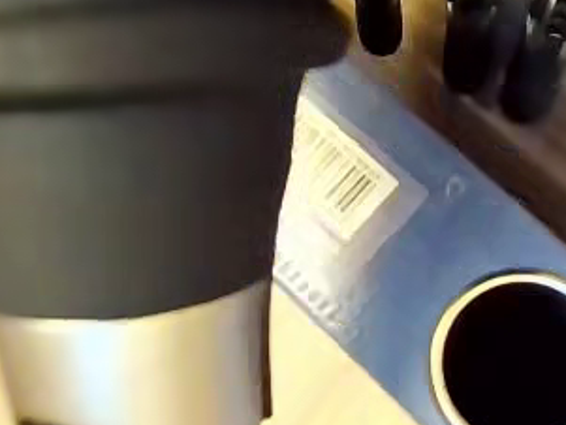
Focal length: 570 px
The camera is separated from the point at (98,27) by 4.7 cm.
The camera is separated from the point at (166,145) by 5.2 cm.
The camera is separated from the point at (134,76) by 4.8 cm.
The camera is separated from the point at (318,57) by 5.5 cm.
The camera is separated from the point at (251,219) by 5.8 cm.
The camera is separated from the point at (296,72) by 5.5 cm.
